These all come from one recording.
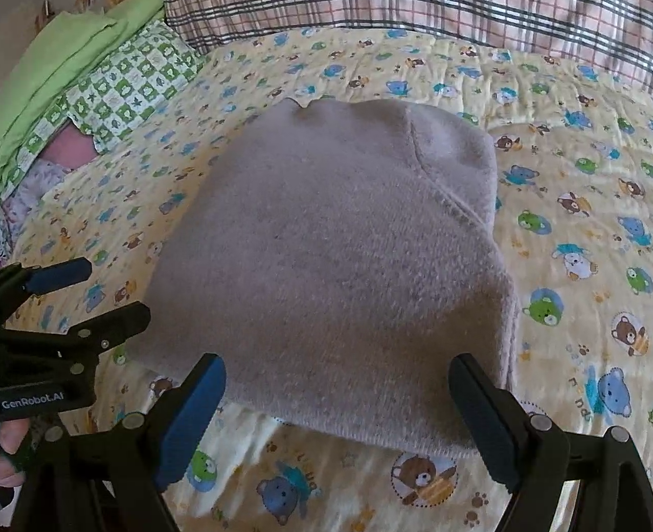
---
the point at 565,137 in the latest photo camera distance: 240 mm.
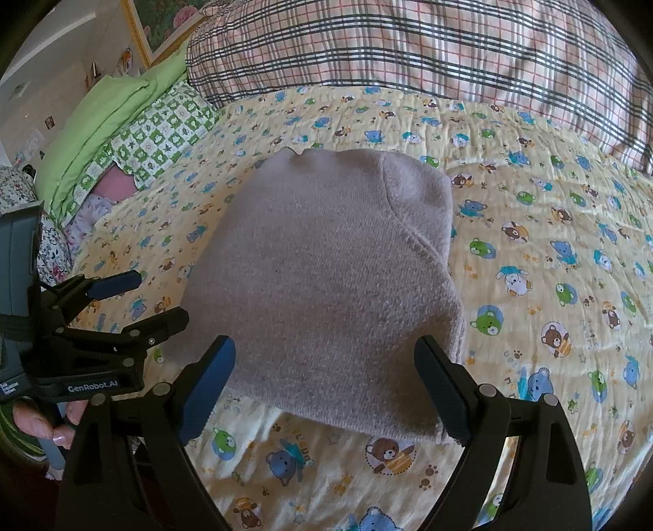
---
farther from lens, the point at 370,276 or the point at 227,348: The point at 370,276.
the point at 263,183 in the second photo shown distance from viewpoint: 257 mm.
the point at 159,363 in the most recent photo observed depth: 206 mm.
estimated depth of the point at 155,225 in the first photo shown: 309 mm.
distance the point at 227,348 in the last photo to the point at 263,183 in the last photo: 202 mm.
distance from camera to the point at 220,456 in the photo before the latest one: 156 mm.
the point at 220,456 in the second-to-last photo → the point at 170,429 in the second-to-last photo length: 117 mm.
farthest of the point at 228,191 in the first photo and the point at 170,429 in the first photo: The point at 228,191 in the first photo.
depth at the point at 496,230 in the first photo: 206 mm.
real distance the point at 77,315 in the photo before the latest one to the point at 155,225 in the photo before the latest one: 133 mm.
